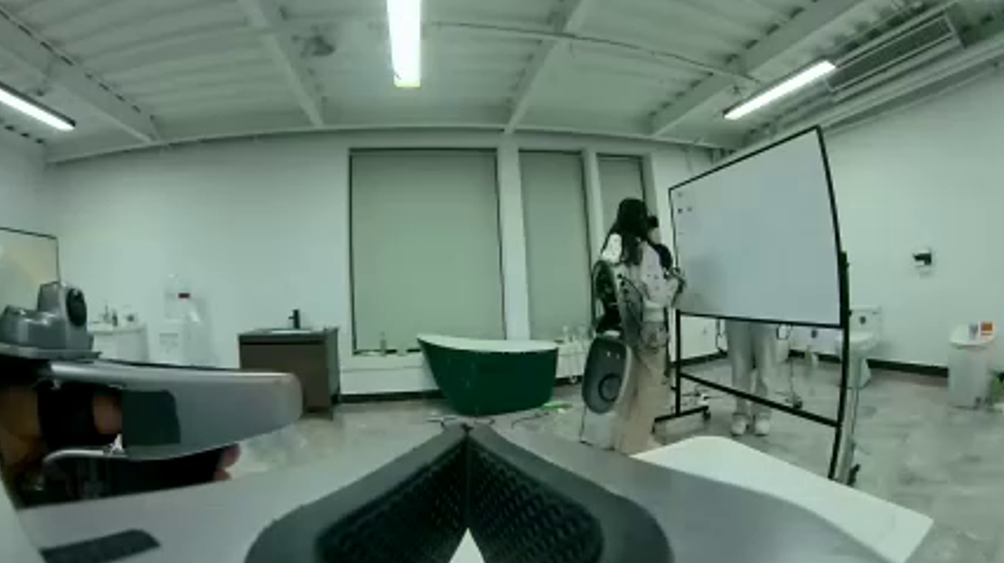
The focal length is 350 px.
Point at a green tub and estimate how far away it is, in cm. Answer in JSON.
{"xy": [486, 369], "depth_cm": 345.9}
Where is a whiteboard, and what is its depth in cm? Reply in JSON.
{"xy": [756, 249], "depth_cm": 202.8}
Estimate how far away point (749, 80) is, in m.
3.06
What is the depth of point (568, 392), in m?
3.84
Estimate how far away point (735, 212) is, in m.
2.21
